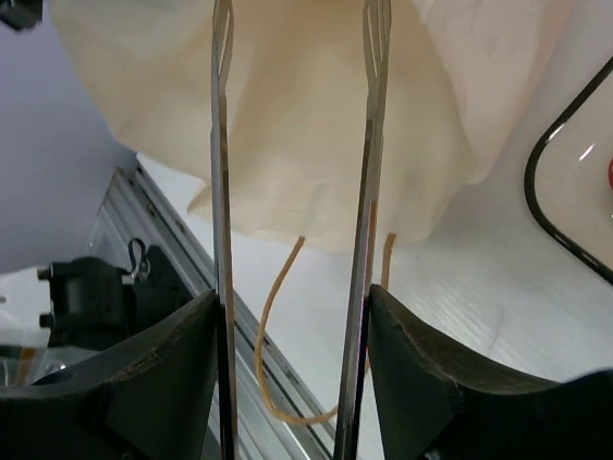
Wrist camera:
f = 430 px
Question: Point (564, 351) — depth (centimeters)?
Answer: 24.3

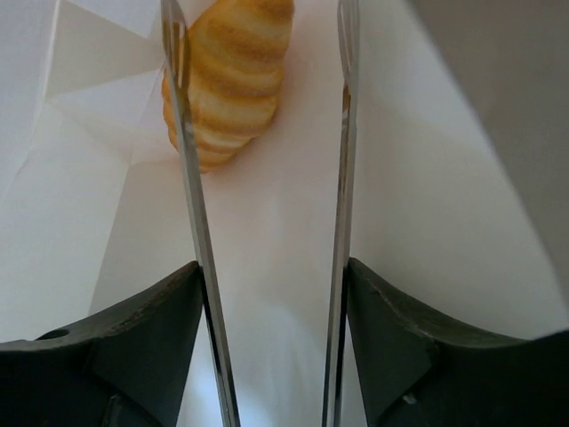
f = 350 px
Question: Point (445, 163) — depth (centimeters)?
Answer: 13.3

